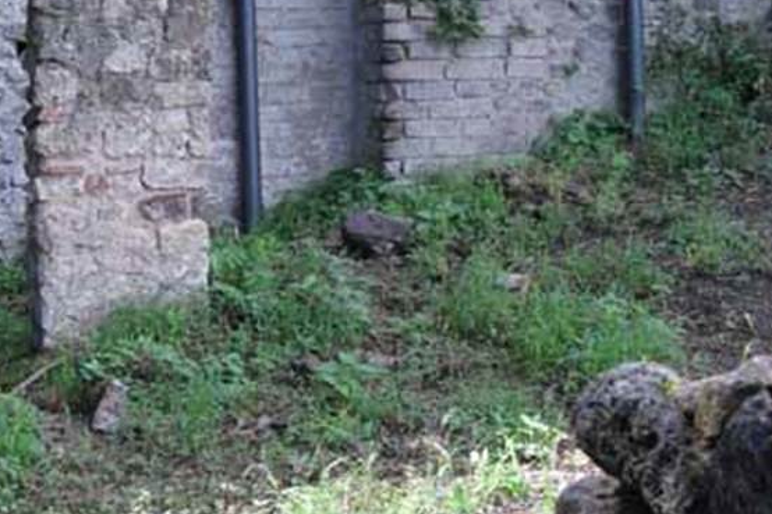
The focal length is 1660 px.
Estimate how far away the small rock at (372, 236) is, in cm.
861.7
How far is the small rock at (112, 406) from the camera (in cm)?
673.0
